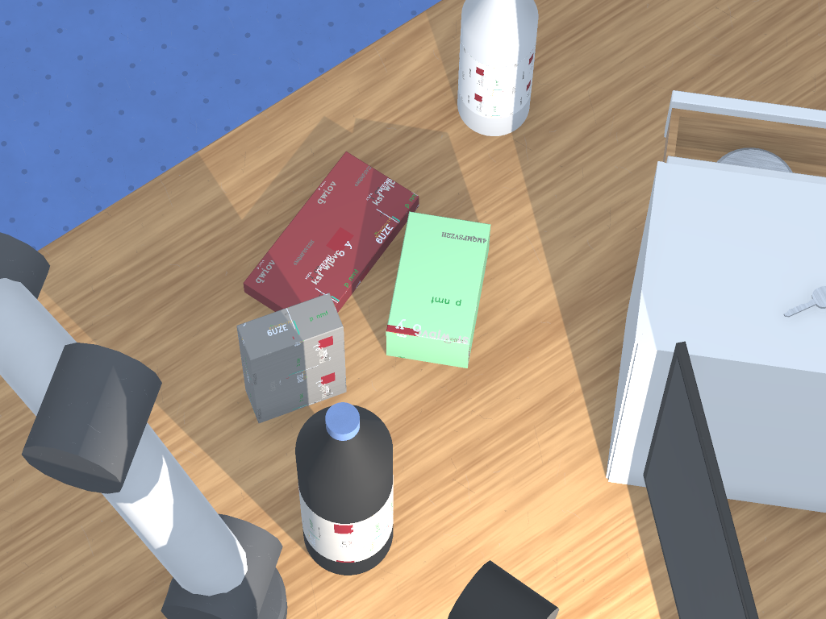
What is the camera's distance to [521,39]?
260.9 cm

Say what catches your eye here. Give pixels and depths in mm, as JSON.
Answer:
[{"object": "box", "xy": [293, 357], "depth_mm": 2531}]

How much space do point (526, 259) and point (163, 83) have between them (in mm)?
1039

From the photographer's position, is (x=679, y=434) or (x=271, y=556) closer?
(x=679, y=434)

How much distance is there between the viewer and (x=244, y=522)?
2.46 m

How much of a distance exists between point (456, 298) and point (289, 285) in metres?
0.17

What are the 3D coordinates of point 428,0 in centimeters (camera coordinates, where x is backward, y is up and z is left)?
(-367.6, 42.7, -2.2)

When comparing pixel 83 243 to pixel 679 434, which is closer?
pixel 679 434

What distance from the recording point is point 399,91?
9.189ft

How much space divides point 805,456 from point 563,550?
265 millimetres

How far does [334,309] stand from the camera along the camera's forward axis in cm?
251.8

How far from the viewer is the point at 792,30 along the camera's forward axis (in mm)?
2833

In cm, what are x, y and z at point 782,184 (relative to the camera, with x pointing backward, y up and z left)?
(-237.5, 11.2, -32.9)

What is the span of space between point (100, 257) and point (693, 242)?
26.68 inches

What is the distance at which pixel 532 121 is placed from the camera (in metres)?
2.79

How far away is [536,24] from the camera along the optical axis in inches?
103.15

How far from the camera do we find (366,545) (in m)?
2.52

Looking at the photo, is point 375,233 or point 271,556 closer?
point 271,556
